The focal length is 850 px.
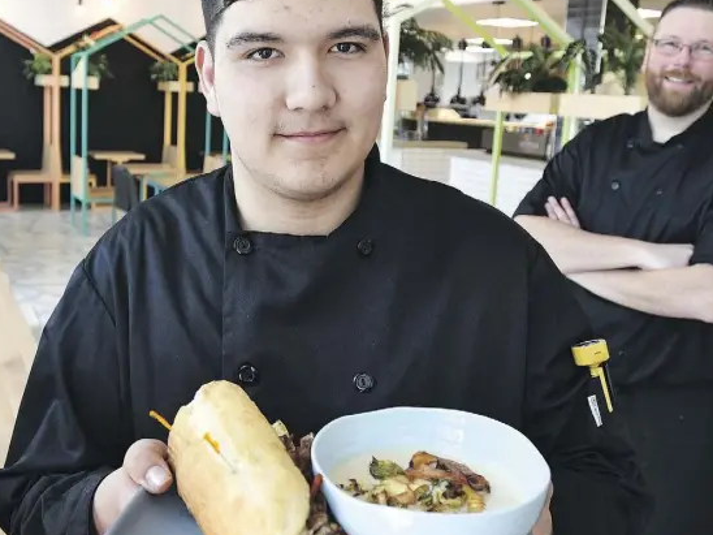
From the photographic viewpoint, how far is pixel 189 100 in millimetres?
12044

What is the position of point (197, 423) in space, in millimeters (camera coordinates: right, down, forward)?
(-166, 162, 891)

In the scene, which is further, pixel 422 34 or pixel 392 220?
pixel 422 34

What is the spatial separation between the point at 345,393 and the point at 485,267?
26cm

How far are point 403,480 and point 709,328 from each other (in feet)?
5.46

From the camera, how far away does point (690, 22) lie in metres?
2.27

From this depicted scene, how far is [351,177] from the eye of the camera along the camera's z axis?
1.12 m

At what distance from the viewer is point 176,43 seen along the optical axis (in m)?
11.9

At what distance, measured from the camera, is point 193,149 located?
40.2 feet

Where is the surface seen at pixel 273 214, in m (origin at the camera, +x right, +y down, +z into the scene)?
(-0.11, -0.07, 1.14)

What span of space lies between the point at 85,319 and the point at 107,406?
0.39 ft

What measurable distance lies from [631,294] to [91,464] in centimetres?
155

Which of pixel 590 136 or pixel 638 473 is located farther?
pixel 590 136

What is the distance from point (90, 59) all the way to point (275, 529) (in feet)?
37.4

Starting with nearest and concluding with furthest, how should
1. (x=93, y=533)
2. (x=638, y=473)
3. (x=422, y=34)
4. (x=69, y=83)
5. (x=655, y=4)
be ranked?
1. (x=93, y=533)
2. (x=638, y=473)
3. (x=422, y=34)
4. (x=655, y=4)
5. (x=69, y=83)

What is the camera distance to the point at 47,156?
11199 mm

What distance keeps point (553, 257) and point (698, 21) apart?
0.74 m

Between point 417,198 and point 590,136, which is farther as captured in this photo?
point 590,136

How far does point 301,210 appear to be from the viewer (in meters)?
1.13

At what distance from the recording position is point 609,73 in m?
3.62

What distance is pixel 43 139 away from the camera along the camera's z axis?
451 inches

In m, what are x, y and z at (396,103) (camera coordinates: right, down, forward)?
(0.16, -0.66, 3.40)

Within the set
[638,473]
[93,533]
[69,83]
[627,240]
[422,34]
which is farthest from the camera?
[69,83]
